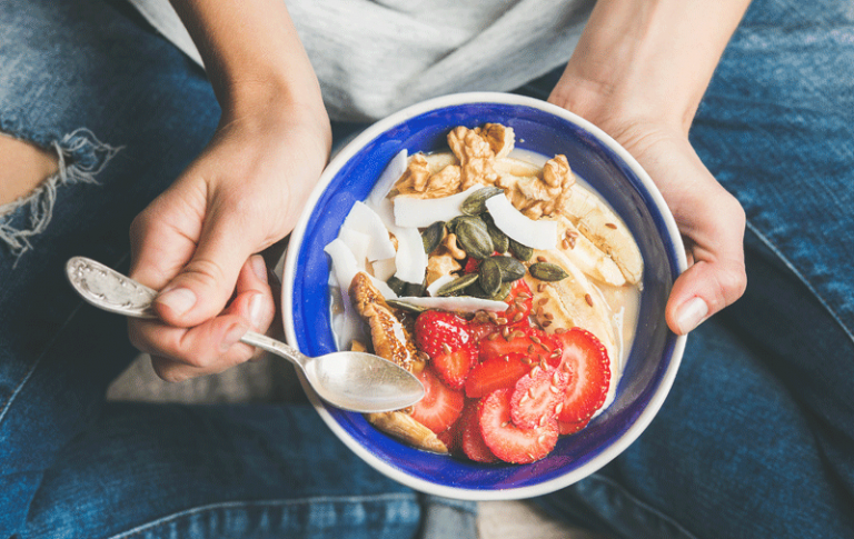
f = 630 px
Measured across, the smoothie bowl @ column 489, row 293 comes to 6in.
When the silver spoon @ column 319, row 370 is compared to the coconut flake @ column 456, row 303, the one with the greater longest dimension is the silver spoon.
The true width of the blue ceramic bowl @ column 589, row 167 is 6in.
